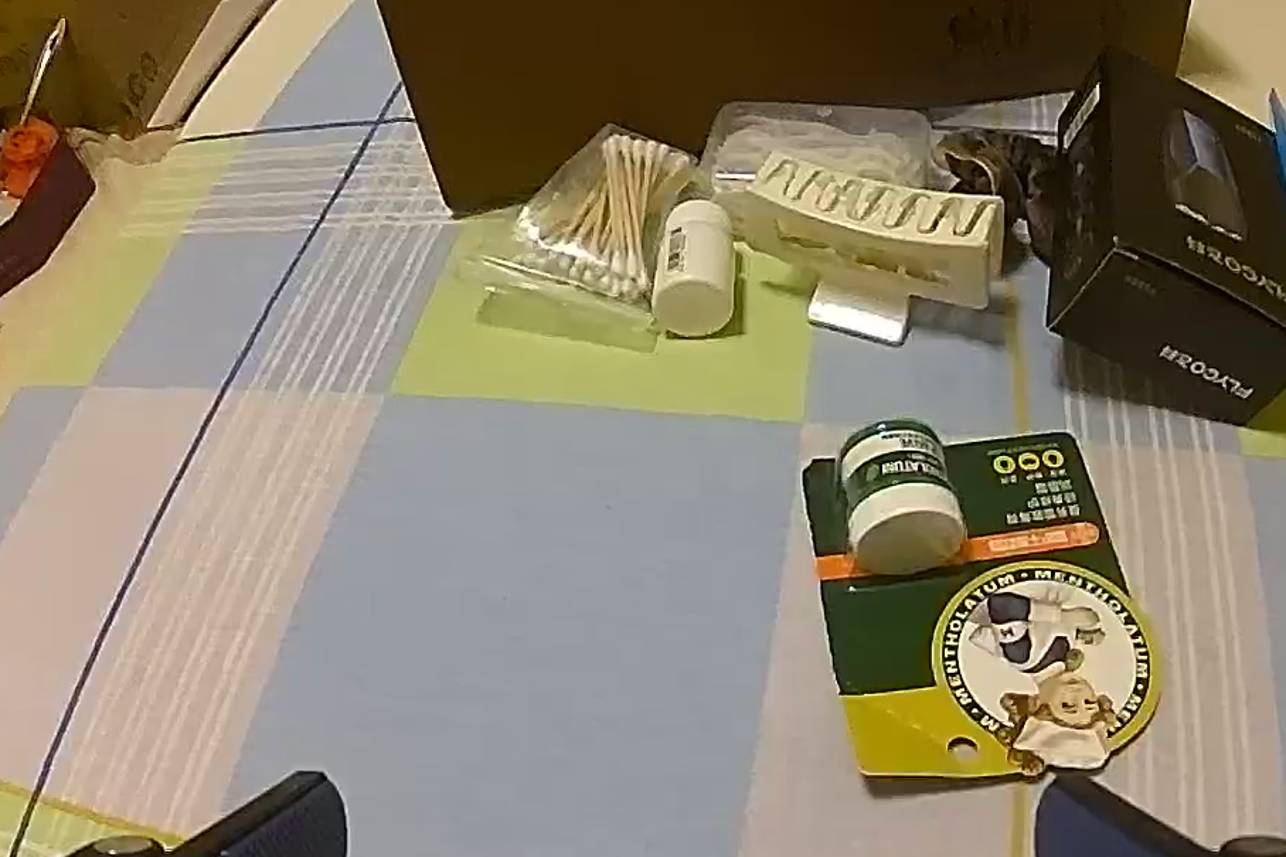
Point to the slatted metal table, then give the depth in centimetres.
I'd need a view that shows the slatted metal table, and this one doesn't.
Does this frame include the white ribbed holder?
Yes.
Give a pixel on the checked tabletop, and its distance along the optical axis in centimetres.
(500,619), 30.6 cm
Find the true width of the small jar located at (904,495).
3.0 cm.
